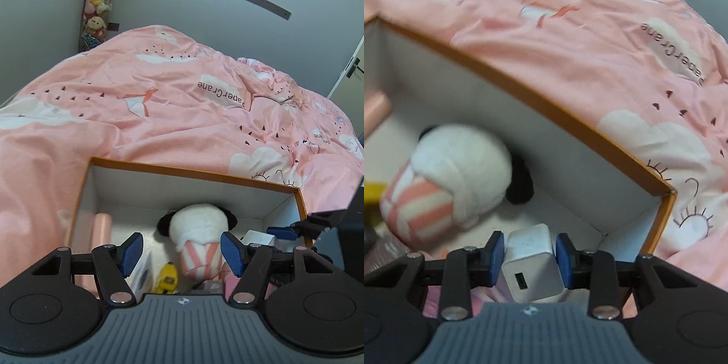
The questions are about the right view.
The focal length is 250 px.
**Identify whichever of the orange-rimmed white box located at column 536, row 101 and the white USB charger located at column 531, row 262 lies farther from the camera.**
The orange-rimmed white box is further.

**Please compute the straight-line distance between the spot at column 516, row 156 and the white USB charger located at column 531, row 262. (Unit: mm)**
Somewhere around 103 millimetres.

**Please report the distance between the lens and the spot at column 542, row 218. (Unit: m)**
Its depth is about 0.236 metres.

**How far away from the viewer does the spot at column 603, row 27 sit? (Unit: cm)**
Roughly 42.0 centimetres.

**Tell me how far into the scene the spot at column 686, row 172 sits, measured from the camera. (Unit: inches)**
Roughly 10.7 inches from the viewpoint.

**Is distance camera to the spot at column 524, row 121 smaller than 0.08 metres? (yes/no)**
No

